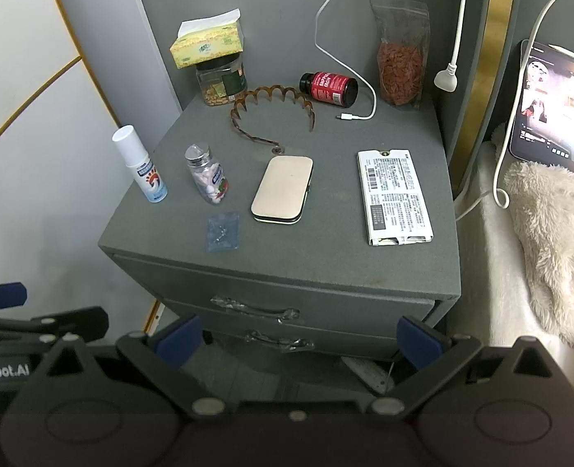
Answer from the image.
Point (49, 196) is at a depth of 40.6 cm.
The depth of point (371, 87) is 47.2 cm.
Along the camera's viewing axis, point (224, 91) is 52.4 cm out.
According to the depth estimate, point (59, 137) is 40.2 cm from the camera.
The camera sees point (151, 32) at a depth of 50.4 cm.
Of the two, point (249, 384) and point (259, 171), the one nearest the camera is point (259, 171).
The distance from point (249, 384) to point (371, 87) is 70.8 cm.
